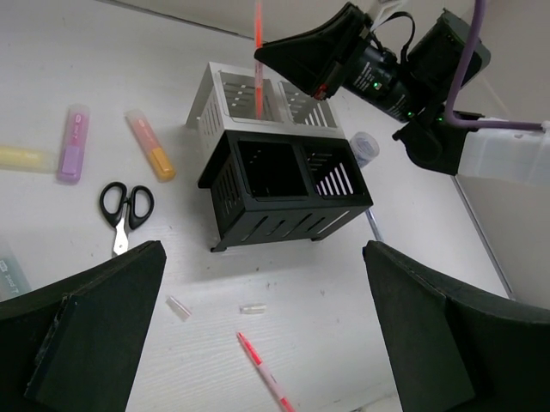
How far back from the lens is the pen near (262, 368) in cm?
41.2
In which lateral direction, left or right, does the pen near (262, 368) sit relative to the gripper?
left
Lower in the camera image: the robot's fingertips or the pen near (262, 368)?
the pen near (262, 368)
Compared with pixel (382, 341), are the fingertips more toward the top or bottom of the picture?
top
